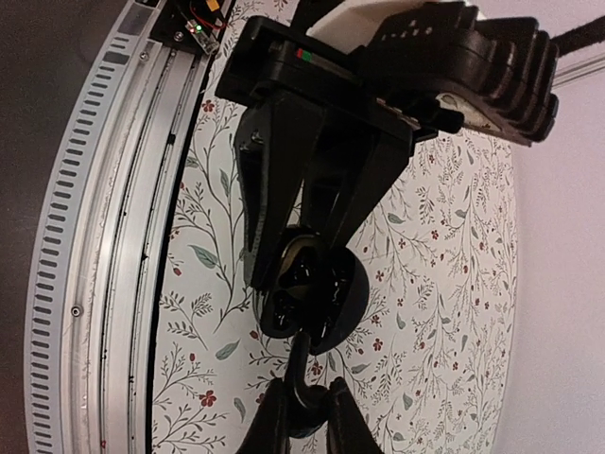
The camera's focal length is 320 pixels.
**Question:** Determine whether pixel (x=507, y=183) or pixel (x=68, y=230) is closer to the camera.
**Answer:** pixel (x=68, y=230)

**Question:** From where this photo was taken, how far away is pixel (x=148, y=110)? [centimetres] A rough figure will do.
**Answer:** 30

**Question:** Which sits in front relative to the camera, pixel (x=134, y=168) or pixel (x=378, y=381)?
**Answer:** pixel (x=134, y=168)

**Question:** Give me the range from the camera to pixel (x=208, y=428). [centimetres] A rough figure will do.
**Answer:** 28

